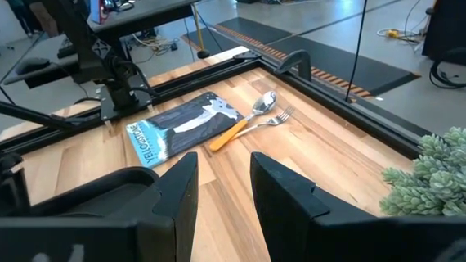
How far forward, along the gripper's axis, is the fork @ (280,116) from the tips of the jaws?
37.7 cm.
how much to nudge the hand left or right for the spoon @ (266,101)
Right 11.7 cm.
Would the hand remain short of the spoon @ (266,101) following a 80 cm forward move along its axis? (Y/N)
N.
Estimate the left/right move needed to align the gripper with the fork @ (280,116).
Right 13.7 cm.
